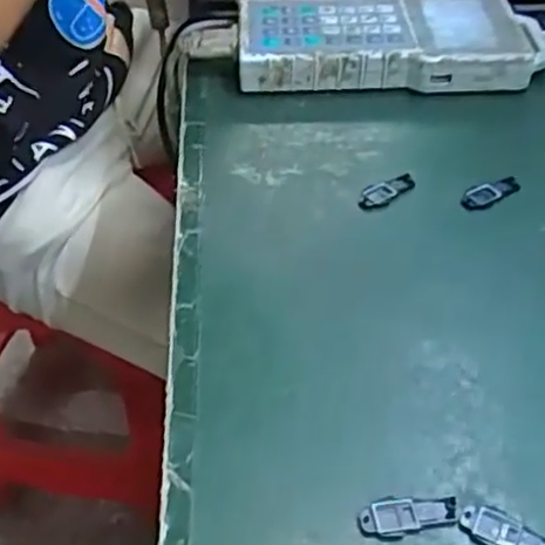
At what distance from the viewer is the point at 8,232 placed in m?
0.68

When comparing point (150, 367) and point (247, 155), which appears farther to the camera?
point (150, 367)

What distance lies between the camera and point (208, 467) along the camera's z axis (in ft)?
1.11

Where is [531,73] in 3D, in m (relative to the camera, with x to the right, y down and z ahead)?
(0.181, -0.140, 0.549)

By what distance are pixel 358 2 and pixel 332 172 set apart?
0.543ft

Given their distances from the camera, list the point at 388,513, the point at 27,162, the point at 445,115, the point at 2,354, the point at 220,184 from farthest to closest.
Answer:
the point at 2,354 → the point at 27,162 → the point at 445,115 → the point at 220,184 → the point at 388,513

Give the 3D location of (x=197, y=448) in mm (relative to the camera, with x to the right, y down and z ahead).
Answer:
(-33, 78, 345)

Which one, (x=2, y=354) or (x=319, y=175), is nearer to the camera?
(x=319, y=175)

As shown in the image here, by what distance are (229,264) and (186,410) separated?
10.0 centimetres

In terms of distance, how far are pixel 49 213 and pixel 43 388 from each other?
63.5cm

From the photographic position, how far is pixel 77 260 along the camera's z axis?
0.69 meters

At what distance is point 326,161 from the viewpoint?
49.6 centimetres

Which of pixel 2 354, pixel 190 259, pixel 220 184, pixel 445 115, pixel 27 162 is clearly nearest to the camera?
pixel 190 259

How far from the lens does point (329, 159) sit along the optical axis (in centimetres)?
49.8

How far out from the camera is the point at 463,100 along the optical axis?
550 millimetres

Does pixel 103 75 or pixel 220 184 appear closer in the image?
pixel 220 184

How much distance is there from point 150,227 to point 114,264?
4.7cm

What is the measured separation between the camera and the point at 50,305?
71.8 centimetres

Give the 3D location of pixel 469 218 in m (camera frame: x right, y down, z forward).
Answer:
(0.115, -0.032, 0.460)

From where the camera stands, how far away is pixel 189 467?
1.114 feet

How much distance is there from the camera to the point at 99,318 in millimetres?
700

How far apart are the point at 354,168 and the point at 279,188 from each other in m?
0.05

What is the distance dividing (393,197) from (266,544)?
0.23 meters
